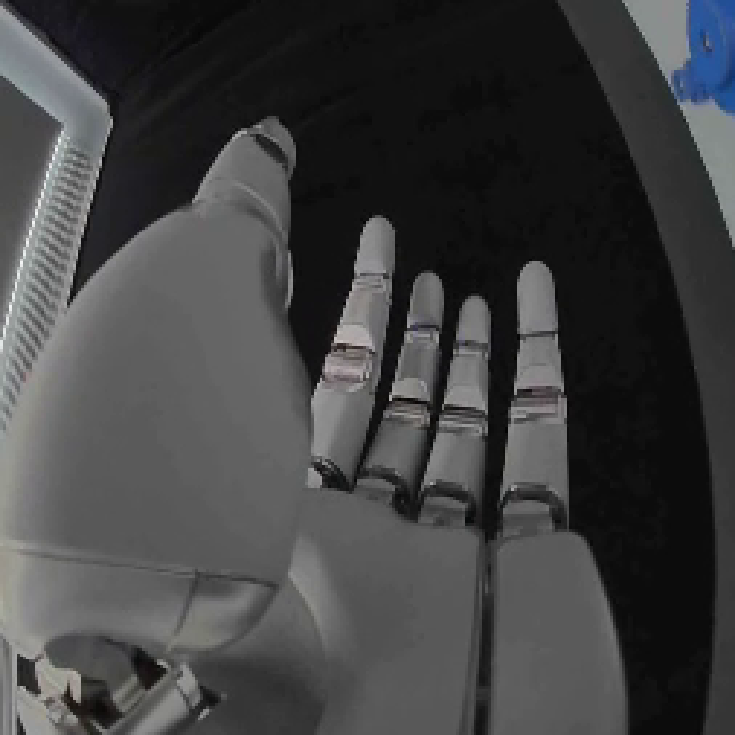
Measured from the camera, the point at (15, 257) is 98.9 cm away.
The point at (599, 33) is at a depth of 25.3 cm.
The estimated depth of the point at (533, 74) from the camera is 58.2 cm.
